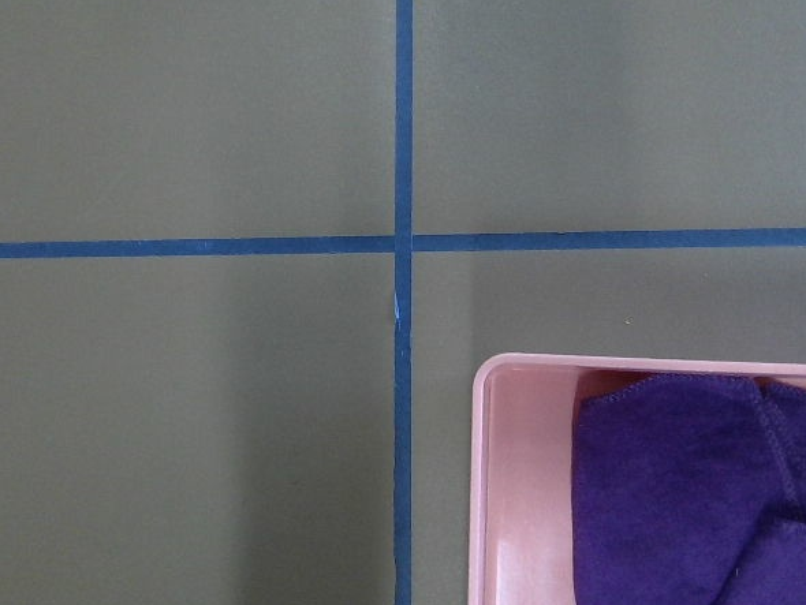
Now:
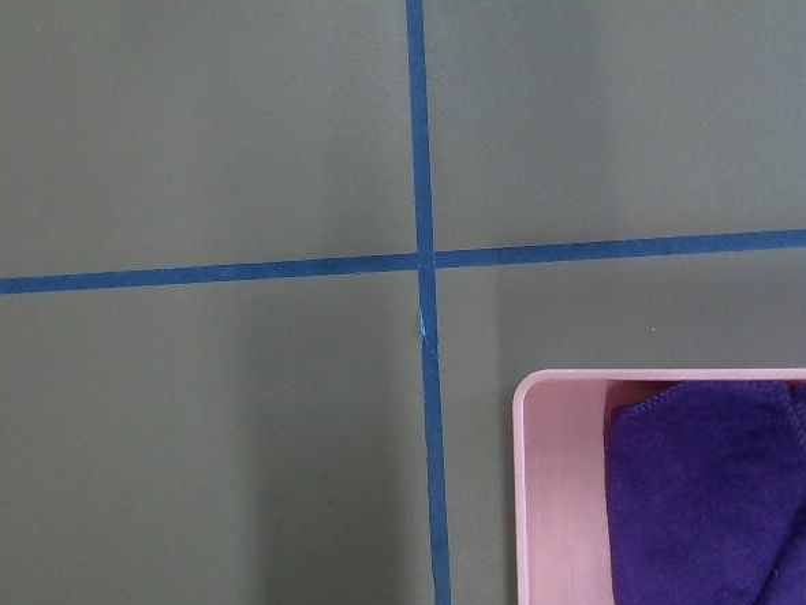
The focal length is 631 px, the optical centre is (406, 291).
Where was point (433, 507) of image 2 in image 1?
[398, 490]
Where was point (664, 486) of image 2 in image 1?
[629, 480]
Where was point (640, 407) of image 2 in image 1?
[608, 399]
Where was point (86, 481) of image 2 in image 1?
[53, 449]
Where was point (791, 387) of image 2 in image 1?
[762, 386]
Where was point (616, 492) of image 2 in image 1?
[581, 483]
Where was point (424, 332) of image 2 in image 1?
[398, 315]
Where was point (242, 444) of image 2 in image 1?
[210, 419]
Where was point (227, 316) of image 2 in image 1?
[202, 290]
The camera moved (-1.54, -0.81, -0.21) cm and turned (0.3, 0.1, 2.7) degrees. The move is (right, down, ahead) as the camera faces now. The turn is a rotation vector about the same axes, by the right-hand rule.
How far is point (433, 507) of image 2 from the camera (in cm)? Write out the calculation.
Same point in image 1: (398, 490)
Lens distortion: small
Corrected for the turn = (398, 490) rotated by (-0.3, -0.1, -2.7) degrees = (406, 494)
Disparity in x = 406 − 433 = -27 px
Pixels from centre = 406 − 406 = 0 px
Depth = (focal length × move right − pixels from centre × move ahead) ÷ disparity = (631 × (-1.54) − 0 × (-0.21)) ÷ (-27) = (-971.74 − 0) ÷ (-27) = -971.74 ÷ (-27) = 36.0 cm
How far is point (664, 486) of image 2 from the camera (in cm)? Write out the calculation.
Same point in image 1: (629, 480)
Lens distortion: small
Corrected for the turn = (629, 480) rotated by (-0.3, -0.1, -2.7) degrees = (637, 473)
Disparity in x = 637 − 664 = -27 px
Pixels from centre = 637 − 406 = 231 px
Depth = (focal length × move right − pixels from centre × move ahead) ÷ disparity = (631 × (-1.54) − 231 × (-0.21)) ÷ (-27) = (-971.74 − (-48.51)) ÷ (-27) = -923.23 ÷ (-27) = 34.2 cm
